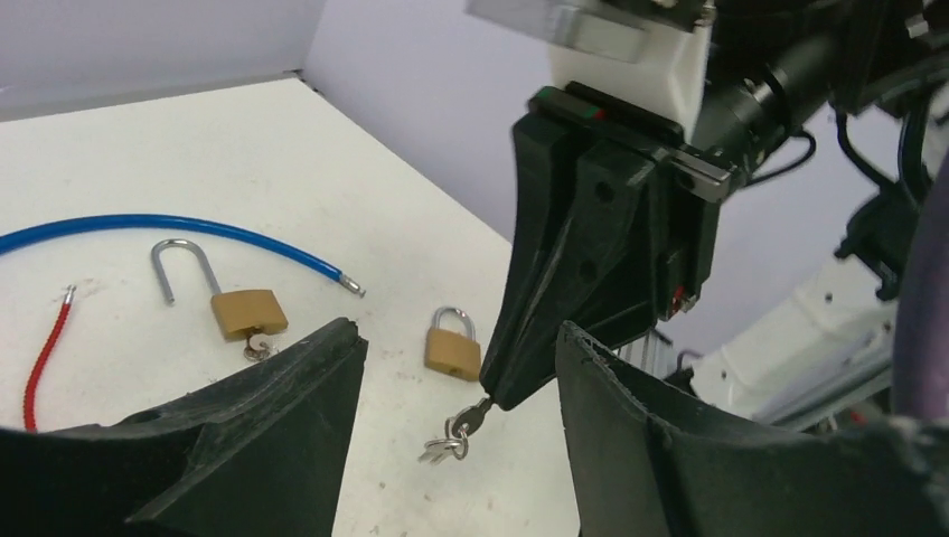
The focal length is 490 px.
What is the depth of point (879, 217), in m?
0.391
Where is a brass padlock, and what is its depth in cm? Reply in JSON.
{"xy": [452, 349], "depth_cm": 54.9}
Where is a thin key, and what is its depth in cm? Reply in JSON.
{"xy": [476, 411], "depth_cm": 22.3}
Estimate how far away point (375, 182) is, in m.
0.733
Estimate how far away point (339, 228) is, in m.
0.618
